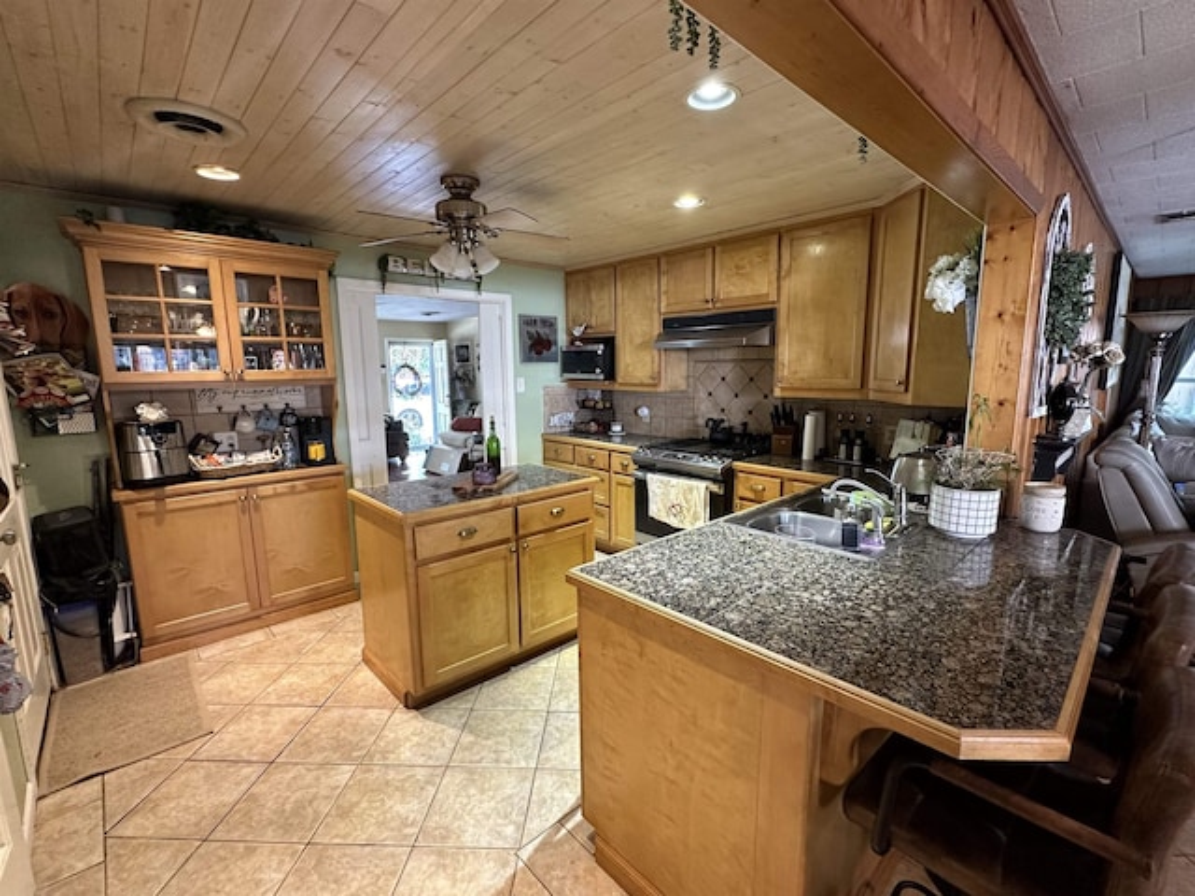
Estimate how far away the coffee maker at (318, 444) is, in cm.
335.2
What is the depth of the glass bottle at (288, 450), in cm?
333.4
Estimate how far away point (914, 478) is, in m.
2.121
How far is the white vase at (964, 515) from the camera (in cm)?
185.4
